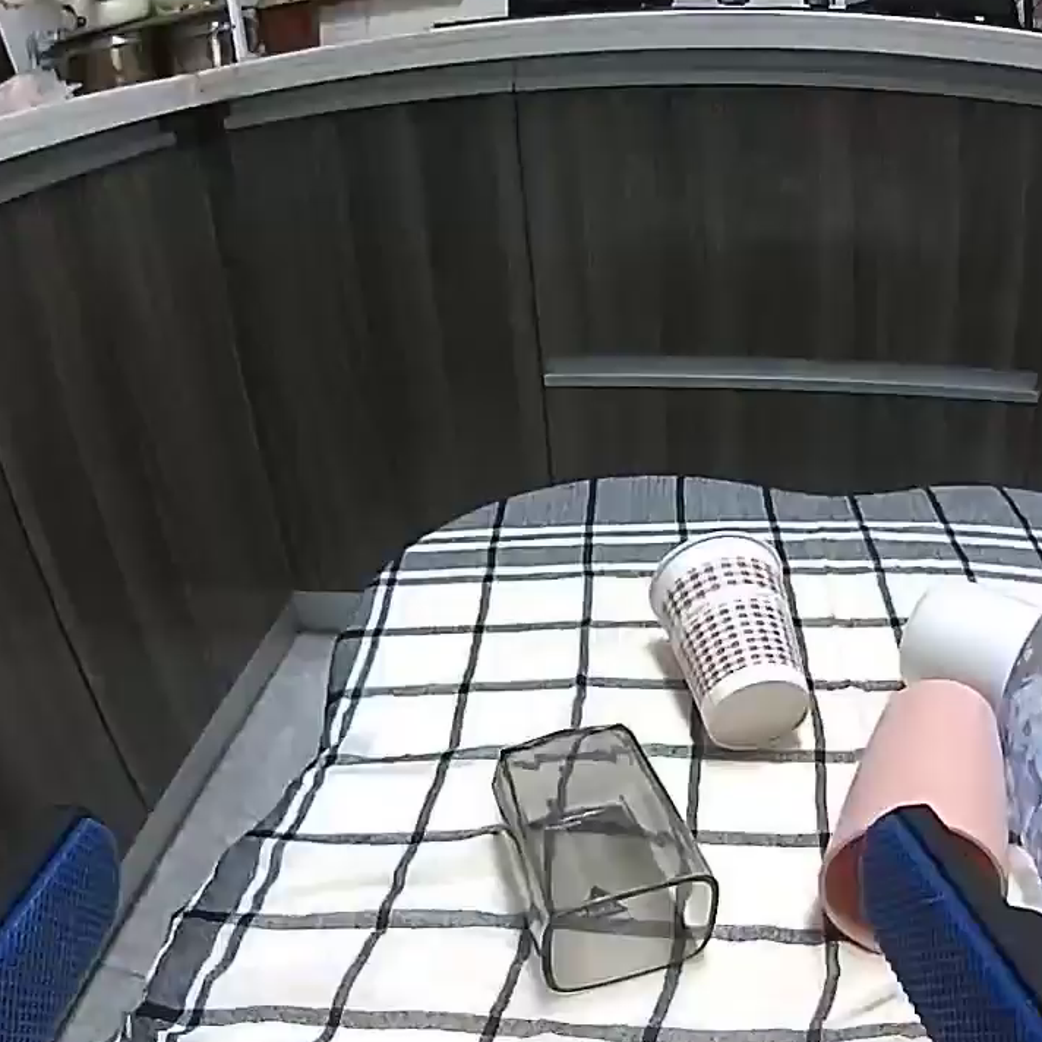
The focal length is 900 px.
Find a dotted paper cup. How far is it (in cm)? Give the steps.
Pixel: (722, 605)
Opposite edges: (680, 664), (790, 616)
Size in pixels = sqrt((790 - 680)^2 + (664 - 616)^2) = 120 px
Actual size ≈ 5.9 cm
Distance = focal length * actual size / size in pixels = 900 * 5.9 / 120 = 44.2 cm
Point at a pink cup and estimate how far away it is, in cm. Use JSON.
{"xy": [934, 751], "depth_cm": 31.9}
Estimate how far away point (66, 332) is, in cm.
78.3
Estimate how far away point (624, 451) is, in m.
1.08
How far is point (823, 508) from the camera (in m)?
0.60
